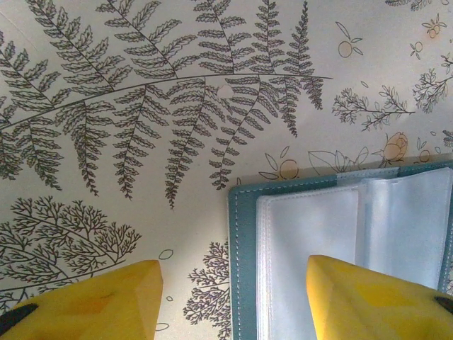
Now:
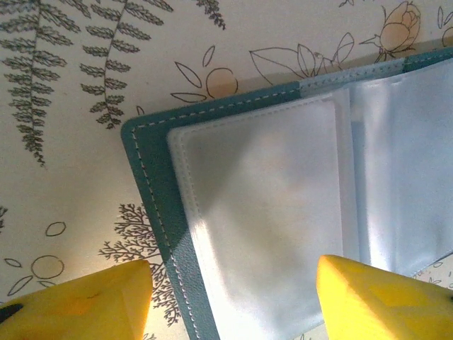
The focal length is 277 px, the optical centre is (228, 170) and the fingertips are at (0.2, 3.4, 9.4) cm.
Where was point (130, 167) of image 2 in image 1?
[228, 217]
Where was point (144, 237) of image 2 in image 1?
[219, 268]
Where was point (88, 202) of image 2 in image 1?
[191, 238]
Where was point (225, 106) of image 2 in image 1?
[293, 185]
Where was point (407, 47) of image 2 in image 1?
[399, 159]
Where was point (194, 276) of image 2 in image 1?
[249, 302]
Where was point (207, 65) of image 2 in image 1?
[283, 157]
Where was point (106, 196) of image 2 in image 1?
[204, 235]
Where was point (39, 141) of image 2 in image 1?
[174, 192]
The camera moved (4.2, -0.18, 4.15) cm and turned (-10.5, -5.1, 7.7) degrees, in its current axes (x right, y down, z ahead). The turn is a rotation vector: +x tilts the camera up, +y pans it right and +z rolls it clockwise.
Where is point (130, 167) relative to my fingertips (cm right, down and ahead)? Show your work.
In image 1: (228, 217)
Lens distortion: small
Without the rotation = (228, 217) rotated by (10.5, 5.1, -7.7) degrees = (255, 164)
Disparity in x = 255 - 130 = 125 px
Pixels from centre = 255 - 228 = 27 px
Depth = (focal length · move right - pixels from centre · move ahead) / disparity = (277 · 4.2 - 27 · 4.15) / 125 = (1163.4 - 112.05) / 125 = 1051.35 / 125 = 8.4 cm
Right of the camera = (x - centre x) · depth / focal length = (130 - 228) · 8.4 / 277 = -3.0 cm
Down from the camera = (y - centre y) · depth / focal length = (167 - 170) · 8.4 / 277 = -0.1 cm
Offset = (right, down, depth) - fingertips = (-3.0, -0.1, 8.4) - (0.2, 3.4, 9.4) = (-3.2, -3.5, -1.0) cm
Would the fingertips close on that exact spot? no
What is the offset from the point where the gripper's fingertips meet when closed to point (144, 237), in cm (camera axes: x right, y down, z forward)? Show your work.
In image 1: (219, 268)
Lens distortion: small
Without the rotation = (219, 268) rotated by (10.5, 5.1, -7.7) degrees = (253, 213)
Disparity in x = 253 - 144 = 109 px
Pixels from centre = 253 - 228 = 25 px
Depth = (focal length · move right - pixels from centre · move ahead) / disparity = (277 · 4.2 - 25 · 4.15) / 109 = (1163.4 - 103.75) / 109 = 1059.65 / 109 = 9.7 cm
Right of the camera = (x - centre x) · depth / focal length = (144 - 228) · 9.7 / 277 = -2.9 cm
Down from the camera = (y - centre y) · depth / focal length = (237 - 170) · 9.7 / 277 = 2.3 cm
Offset = (right, down, depth) - fingertips = (-2.9, 2.3, 9.7) - (0.2, 3.4, 9.4) = (-3.1, -1.1, 0.3) cm
Would the fingertips close on that exact spot? maybe
